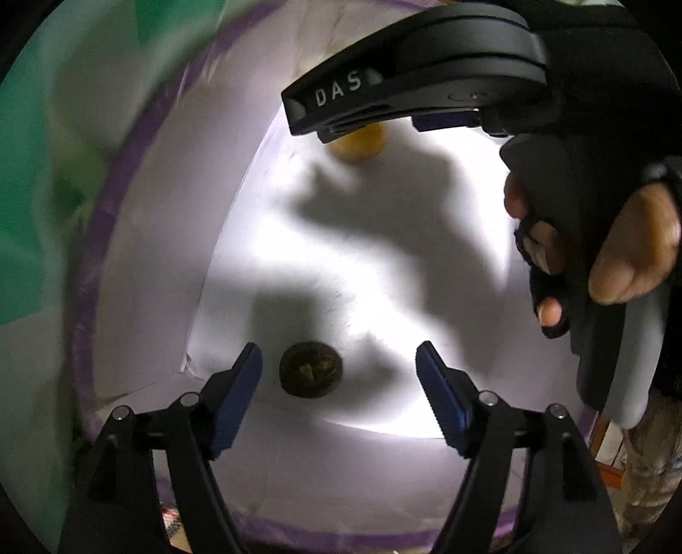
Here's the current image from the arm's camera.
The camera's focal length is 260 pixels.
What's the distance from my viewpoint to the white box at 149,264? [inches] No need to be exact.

Roughly 4in

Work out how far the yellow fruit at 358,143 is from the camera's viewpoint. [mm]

Roughly 157mm

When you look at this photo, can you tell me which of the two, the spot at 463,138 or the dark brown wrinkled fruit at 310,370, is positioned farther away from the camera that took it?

The spot at 463,138

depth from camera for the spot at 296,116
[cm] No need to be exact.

Roughly 7cm

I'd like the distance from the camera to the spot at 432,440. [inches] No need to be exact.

Roughly 7in

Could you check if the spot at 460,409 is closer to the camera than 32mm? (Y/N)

N

